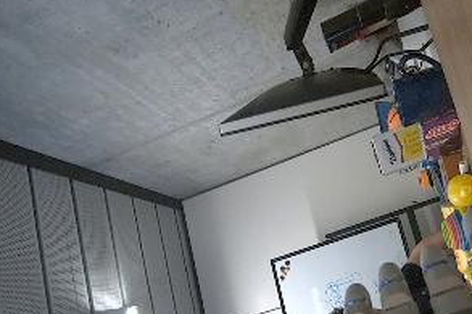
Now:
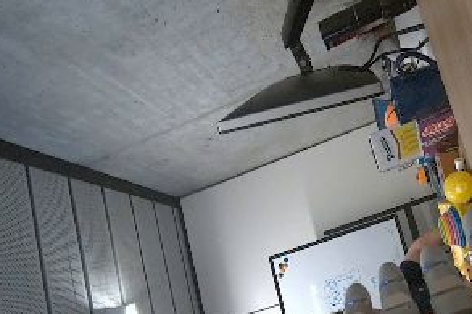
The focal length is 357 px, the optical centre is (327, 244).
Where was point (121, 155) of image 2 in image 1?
[124, 157]
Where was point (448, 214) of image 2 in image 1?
[452, 218]
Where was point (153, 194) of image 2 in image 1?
[155, 195]
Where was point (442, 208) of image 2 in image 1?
[445, 212]
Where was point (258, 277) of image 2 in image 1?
[260, 280]
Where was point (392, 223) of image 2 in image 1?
[394, 226]
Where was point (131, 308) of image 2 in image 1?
[132, 310]
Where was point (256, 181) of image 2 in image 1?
[259, 183]
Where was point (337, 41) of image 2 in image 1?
[340, 43]
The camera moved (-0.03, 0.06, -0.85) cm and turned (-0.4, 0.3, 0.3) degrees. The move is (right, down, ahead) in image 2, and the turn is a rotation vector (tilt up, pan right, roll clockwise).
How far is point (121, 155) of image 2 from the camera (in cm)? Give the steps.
Match in image 1: (124, 157)
Lens distortion: small, but non-square pixels can throw off triangulation
Depth by eye ~ 181.6 cm
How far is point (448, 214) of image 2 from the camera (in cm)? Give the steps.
Match in image 1: (452, 218)
Lens distortion: small
With the camera's turn undone = (452, 218) rotated by (0.4, -0.3, -0.3) degrees = (450, 215)
Disparity in x = 450 - 448 = 2 px, too small to triangulate
Depth by eye ~ 71.8 cm
